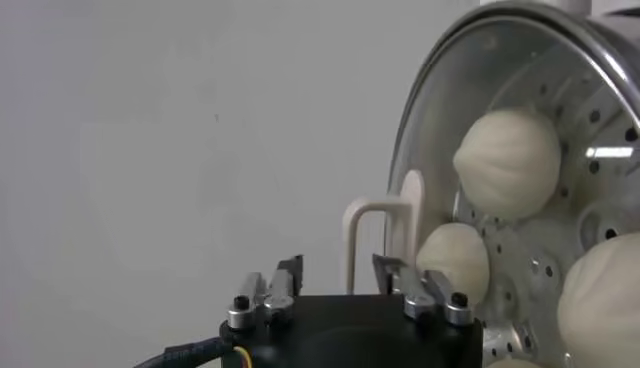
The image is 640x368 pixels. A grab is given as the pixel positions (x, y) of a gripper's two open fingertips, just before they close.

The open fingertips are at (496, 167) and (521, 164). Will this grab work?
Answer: No

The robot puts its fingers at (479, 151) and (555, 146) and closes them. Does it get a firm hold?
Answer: Yes

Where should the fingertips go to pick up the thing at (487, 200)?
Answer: [[495, 224], [509, 100]]

